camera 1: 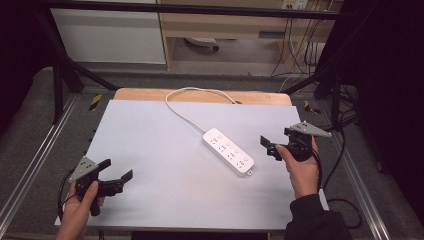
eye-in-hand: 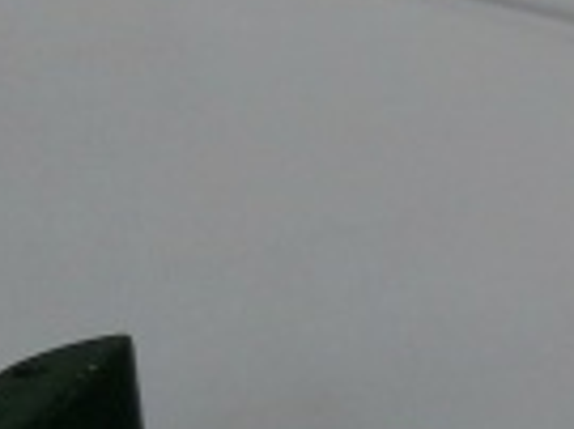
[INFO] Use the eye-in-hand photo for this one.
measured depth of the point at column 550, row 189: 28.7 cm
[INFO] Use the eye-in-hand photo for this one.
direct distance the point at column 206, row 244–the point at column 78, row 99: 8.5 cm
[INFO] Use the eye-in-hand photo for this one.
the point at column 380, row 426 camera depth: 21.0 cm
